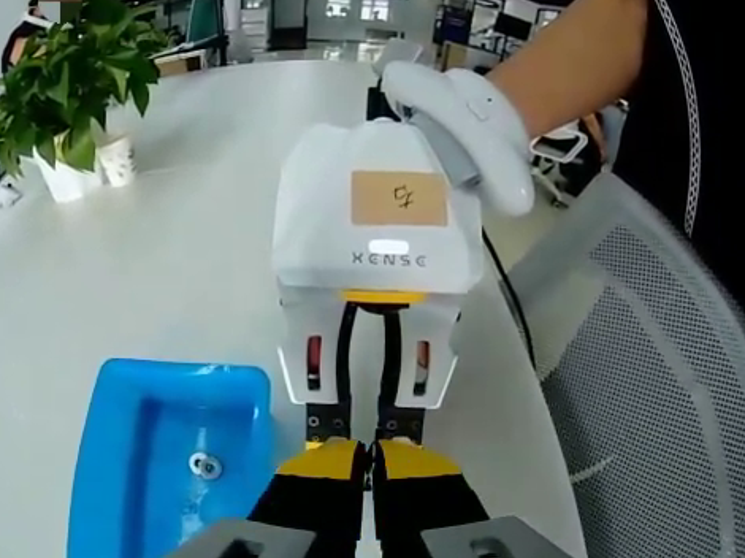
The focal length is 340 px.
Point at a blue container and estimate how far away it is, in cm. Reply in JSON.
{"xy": [157, 414], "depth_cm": 19.9}
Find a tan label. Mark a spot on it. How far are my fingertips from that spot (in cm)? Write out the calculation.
Where the fingertips would meet: at (375, 447), depth ~ 11.6 cm
Tan label: at (385, 197), depth ~ 8.6 cm
Ahead = object depth - fingertip depth = 8.6 - 11.6 = -3.0 cm
Right of the fingertips ~ 0.2 cm
Down from the fingertips ~ -8.3 cm
Total distance = sqrt(ahead**2 + right**2 + down**2) = sqrt((-3.0)**2 + 0.2**2 + (-8.3)**2) = 8.8 cm
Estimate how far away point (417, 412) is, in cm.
15.6
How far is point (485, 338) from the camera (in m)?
0.279
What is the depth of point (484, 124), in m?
0.083
